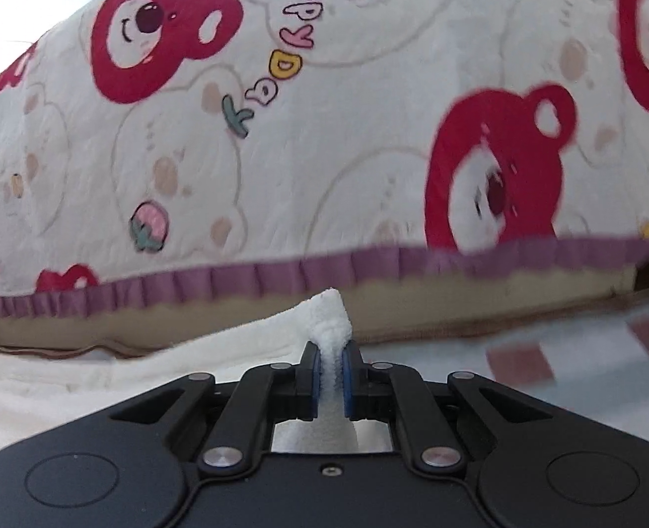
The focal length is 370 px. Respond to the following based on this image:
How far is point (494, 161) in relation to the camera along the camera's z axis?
349 millimetres

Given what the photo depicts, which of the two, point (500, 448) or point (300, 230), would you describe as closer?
point (500, 448)

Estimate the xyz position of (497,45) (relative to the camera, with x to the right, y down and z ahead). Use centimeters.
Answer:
(18.1, -22.9, 30.7)

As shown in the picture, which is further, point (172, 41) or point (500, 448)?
point (172, 41)

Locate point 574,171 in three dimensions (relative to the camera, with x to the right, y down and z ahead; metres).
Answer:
(0.288, -0.107, 0.345)

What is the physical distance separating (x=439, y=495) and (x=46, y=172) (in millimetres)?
602

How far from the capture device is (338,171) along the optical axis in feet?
1.270

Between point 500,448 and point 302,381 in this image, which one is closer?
point 500,448

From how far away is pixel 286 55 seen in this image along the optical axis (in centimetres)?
34.6

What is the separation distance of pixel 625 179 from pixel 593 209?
0.065m

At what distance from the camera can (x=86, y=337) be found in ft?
1.772

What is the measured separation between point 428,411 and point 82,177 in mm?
524

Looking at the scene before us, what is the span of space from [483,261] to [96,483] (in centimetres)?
40.6

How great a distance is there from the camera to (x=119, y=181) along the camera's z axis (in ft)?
1.372

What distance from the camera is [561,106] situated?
319 mm

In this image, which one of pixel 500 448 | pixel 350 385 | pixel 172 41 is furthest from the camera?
pixel 172 41

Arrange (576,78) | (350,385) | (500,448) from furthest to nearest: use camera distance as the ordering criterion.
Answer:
(576,78), (350,385), (500,448)

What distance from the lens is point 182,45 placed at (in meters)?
0.353

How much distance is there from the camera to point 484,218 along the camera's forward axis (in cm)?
36.0

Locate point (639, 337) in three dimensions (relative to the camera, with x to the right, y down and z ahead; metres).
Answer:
(0.389, 0.092, 0.324)

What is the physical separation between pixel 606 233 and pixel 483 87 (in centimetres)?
24.6

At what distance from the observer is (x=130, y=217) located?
436 millimetres

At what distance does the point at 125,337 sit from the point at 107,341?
0.156ft
